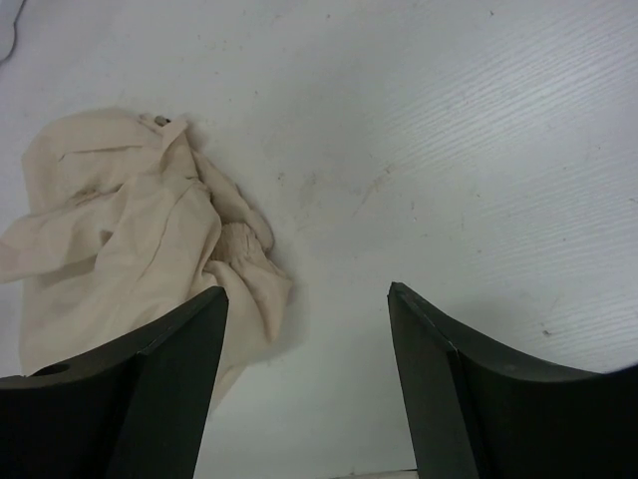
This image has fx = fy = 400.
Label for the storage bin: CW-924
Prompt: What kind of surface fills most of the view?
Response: A pale, flat surface with some marks

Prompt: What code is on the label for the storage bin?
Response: CW-924

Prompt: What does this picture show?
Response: A crumpled beige piece of fabric or clothing lies on a pale, marked surface, with two dark gripper fingers in the foreground.

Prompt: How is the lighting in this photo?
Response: Dim and rather flat

Prompt: How far would I have to move to get from the spot at 4,222 to the spot at 425,193 in a straight line? Use centimeters. Round it.
Response: 52cm.

Prompt: Depth reading at the spot at 396,123? Use centimeters. Round it.
Response: 30cm.

Prompt: How much distance separates the camera from the spot at 4,222? Use centimeters. Round it.
Response: 50cm.

Prompt: distance from camera to the spot at 463,413? Use centimeters. Round it.
Response: 7cm.

